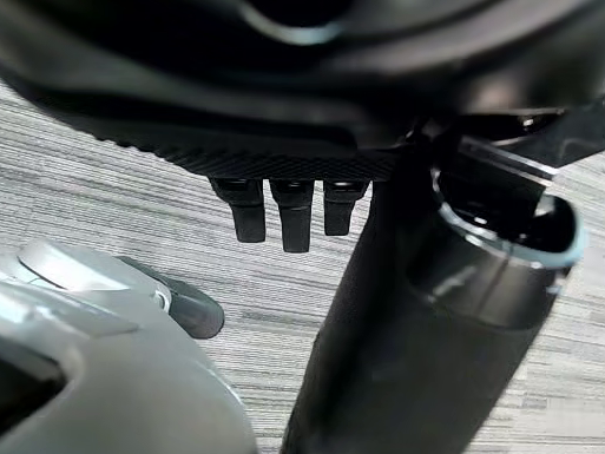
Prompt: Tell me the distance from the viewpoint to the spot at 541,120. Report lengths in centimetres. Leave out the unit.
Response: 6.4

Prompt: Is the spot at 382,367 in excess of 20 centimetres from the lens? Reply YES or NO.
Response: NO

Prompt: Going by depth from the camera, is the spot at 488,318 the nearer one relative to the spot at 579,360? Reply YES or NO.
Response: YES

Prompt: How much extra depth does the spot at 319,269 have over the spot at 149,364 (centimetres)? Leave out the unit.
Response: 46.4

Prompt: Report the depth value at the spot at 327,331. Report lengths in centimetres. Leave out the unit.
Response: 10.8

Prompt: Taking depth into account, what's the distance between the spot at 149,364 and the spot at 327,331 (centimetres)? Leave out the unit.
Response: 9.1

